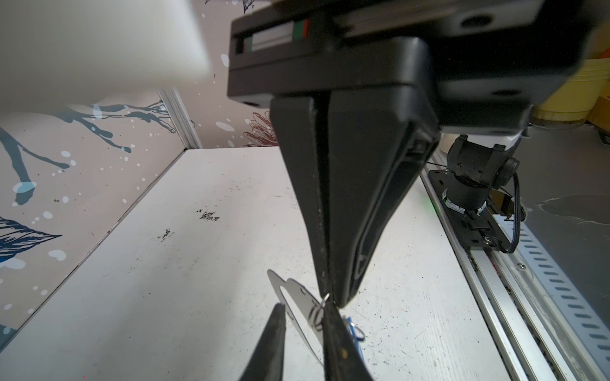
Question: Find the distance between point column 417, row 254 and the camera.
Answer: Approx. 36.9 cm.

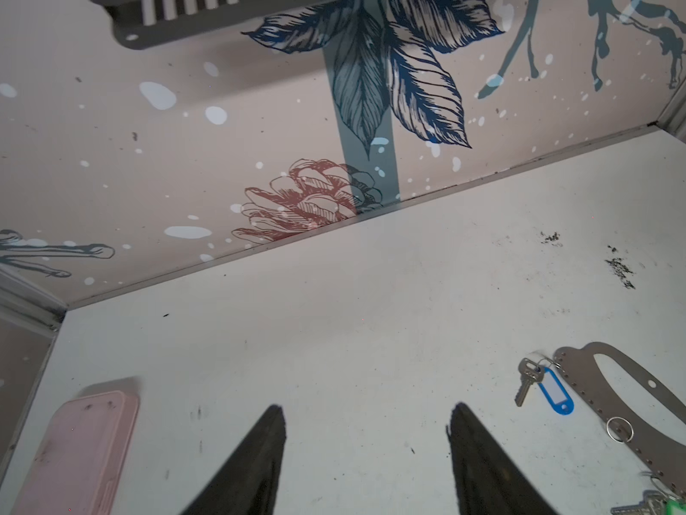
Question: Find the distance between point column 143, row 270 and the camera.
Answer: Approx. 53.4 cm.

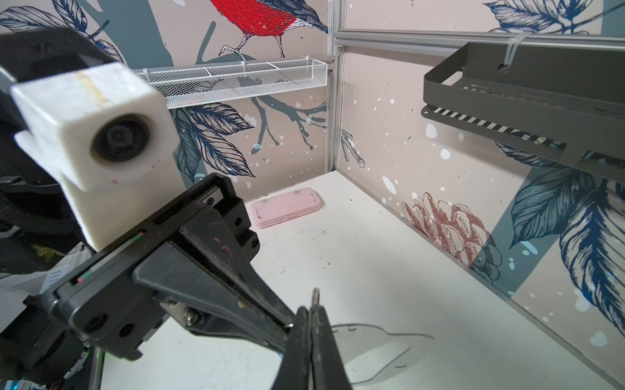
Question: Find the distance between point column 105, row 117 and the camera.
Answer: Approx. 6.6 cm.

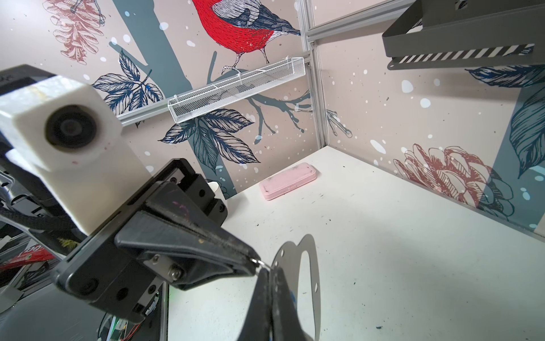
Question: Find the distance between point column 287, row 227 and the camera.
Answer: Approx. 54.9 cm.

